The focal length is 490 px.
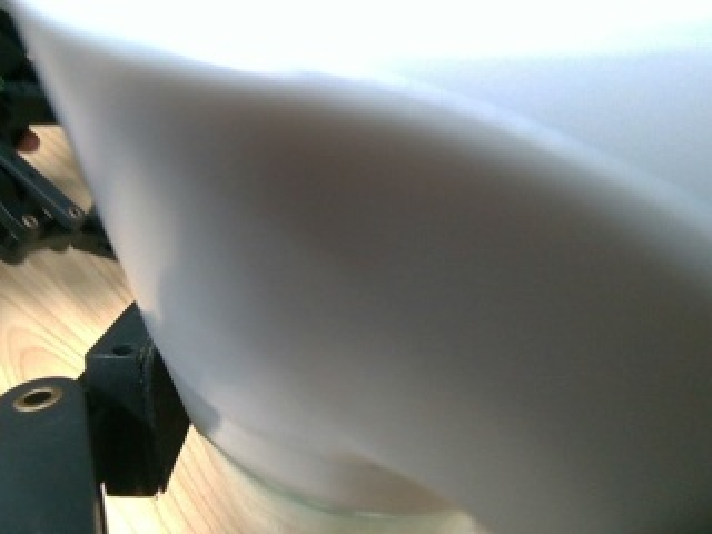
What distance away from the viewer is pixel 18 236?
0.158m

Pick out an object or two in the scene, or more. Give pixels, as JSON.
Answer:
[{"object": "white lid", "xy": [461, 243]}]

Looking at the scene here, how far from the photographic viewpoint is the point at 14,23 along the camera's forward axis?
0.155 m

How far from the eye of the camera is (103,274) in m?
0.211

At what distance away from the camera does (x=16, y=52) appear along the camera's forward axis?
159 mm

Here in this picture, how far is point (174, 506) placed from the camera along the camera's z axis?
0.143 meters

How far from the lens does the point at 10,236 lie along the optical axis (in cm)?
16.0

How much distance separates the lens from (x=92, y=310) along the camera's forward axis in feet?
0.650
